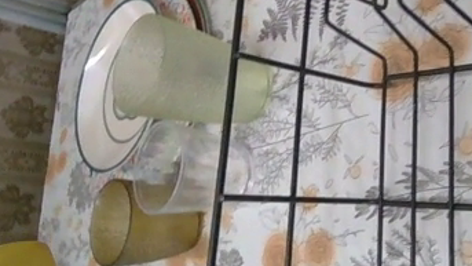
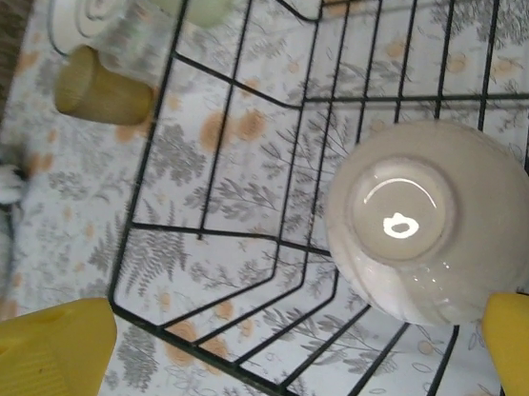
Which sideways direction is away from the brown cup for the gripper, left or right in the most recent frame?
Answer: right
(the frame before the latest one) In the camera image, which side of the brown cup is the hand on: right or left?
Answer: right
